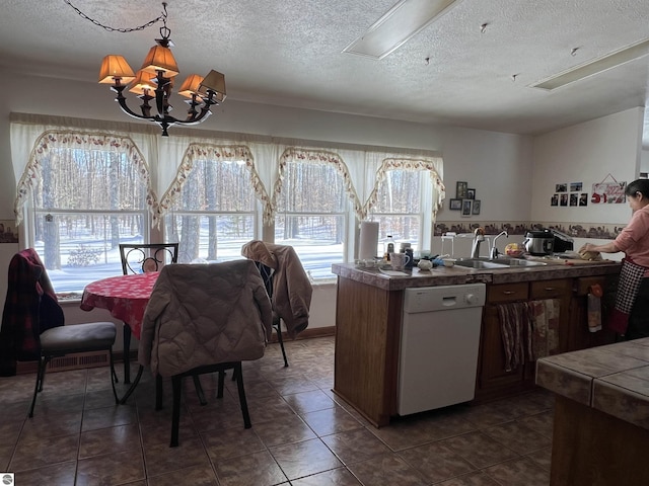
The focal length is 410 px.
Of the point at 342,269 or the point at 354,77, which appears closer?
the point at 342,269

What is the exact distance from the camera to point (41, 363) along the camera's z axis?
102 inches

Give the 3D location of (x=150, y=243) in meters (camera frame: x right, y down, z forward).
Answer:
(-1.53, 0.00, 3.60)

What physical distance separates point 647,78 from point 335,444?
13.2 ft

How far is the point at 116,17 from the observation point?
2.43 metres

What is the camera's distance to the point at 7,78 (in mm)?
3105

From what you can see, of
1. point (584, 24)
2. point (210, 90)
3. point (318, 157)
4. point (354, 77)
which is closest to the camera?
point (210, 90)

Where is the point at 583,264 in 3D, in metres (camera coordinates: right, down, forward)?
(1.96, 0.16, 3.10)

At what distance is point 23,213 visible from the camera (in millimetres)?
3219

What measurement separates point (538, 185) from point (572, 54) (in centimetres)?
261

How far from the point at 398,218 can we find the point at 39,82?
3558mm

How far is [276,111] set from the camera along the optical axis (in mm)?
3977

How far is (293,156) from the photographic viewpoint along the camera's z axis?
158 inches

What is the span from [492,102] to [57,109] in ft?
13.0

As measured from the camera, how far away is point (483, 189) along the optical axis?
515 cm

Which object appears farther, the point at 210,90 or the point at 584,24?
the point at 584,24

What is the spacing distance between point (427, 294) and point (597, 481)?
59.8 inches

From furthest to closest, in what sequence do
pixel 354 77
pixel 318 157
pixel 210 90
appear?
pixel 318 157 → pixel 354 77 → pixel 210 90

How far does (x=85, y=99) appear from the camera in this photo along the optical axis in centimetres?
333

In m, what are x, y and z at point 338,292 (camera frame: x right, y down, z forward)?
(0.10, 0.35, 2.88)

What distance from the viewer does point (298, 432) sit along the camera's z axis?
2.40 m

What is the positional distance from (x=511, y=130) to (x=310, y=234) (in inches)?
116

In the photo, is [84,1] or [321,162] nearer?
[84,1]
